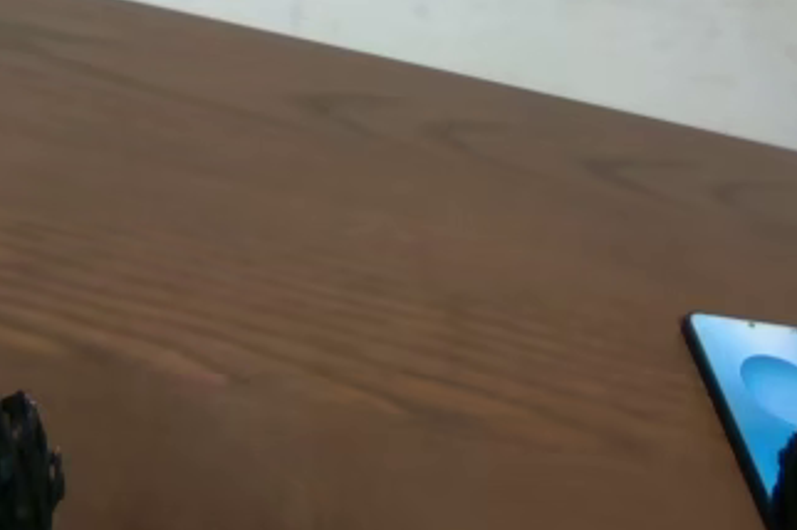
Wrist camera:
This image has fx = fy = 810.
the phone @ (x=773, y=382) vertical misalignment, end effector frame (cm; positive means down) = 18.1
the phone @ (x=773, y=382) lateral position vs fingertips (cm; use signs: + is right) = 17.2
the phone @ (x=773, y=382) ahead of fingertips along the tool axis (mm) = 232
